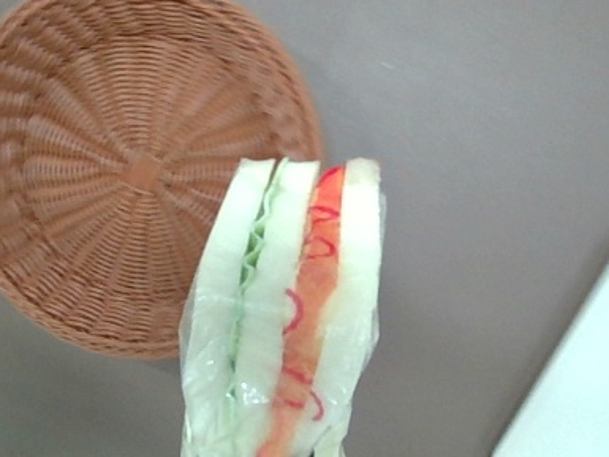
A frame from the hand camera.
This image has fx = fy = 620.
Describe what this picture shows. A sandwich, possibly a toy one, in clear plastic wrap is held above a grey surface, with a round brown woven basket beside it and a white area in the lower right corner.
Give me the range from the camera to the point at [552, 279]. 51.7 cm
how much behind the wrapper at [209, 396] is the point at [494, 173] 36.6 cm
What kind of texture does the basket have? It has a woven wicker texture with strands radiating out from the centre.
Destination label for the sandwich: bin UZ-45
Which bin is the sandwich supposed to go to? The sandwich should go to bin UZ-45.
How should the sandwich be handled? Grip it gently so that its soft layers are not squashed and the thin plastic does not tear.
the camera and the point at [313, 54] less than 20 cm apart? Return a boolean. false
